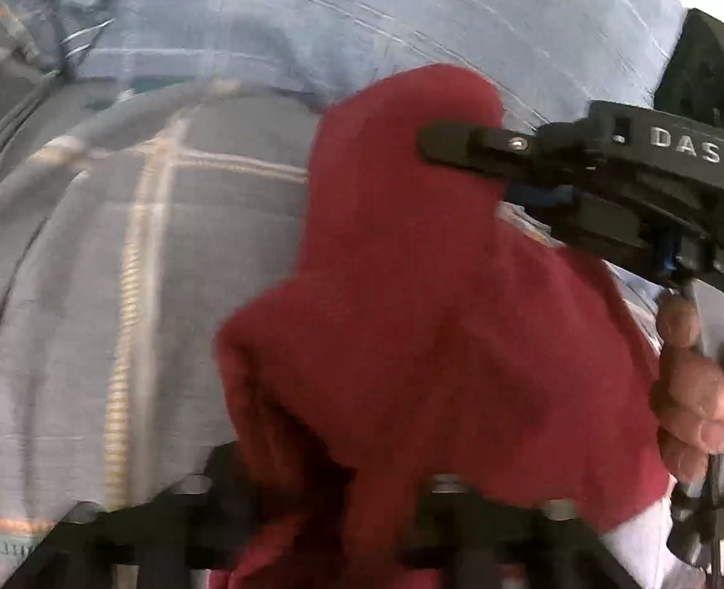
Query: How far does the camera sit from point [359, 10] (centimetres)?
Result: 27.6
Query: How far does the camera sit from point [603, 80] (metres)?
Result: 0.349
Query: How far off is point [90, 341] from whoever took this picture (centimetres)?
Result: 13.5
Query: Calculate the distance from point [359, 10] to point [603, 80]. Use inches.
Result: 11.9
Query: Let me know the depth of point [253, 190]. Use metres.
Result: 0.226
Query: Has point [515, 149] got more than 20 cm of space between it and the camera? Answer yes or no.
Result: no
